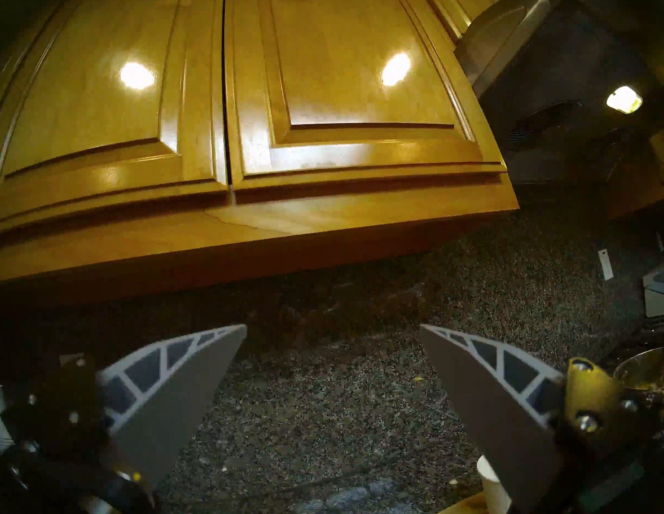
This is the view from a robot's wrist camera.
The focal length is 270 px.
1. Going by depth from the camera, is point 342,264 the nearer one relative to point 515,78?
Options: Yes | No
No
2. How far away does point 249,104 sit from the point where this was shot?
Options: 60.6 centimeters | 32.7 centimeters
32.7 centimeters
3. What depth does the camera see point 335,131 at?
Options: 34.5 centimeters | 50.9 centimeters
34.5 centimeters
